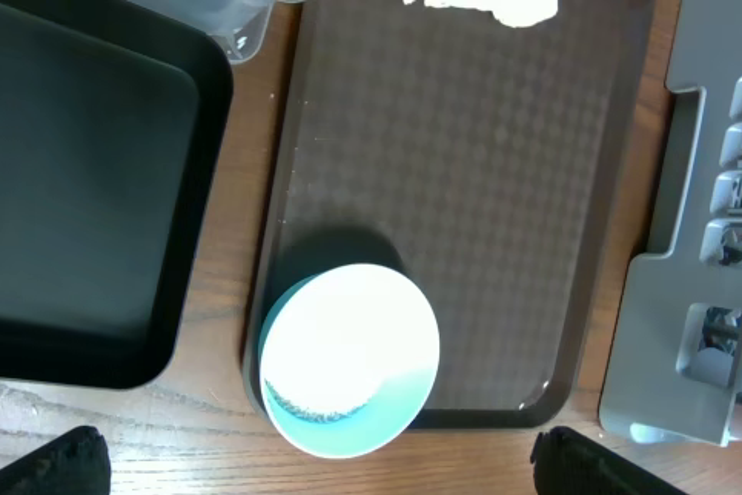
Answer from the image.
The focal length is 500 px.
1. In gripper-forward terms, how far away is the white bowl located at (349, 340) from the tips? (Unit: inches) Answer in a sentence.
The remaining forward travel before the fingers are even with the white bowl located at (349, 340) is 8.3 in.
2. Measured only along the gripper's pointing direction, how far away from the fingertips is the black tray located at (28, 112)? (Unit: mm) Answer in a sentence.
To be level with the black tray located at (28, 112), the gripper must still advance 194 mm.
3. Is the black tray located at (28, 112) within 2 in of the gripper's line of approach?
No
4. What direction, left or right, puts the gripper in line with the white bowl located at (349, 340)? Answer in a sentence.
The white bowl located at (349, 340) is positioned to the gripper's right.
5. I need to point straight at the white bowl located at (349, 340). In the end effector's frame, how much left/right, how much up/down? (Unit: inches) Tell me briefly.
It's 0.8 in to the right and 4.4 in down.
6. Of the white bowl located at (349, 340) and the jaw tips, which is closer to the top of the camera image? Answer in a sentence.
The white bowl located at (349, 340) is closer to the top edge than the jaw tips.
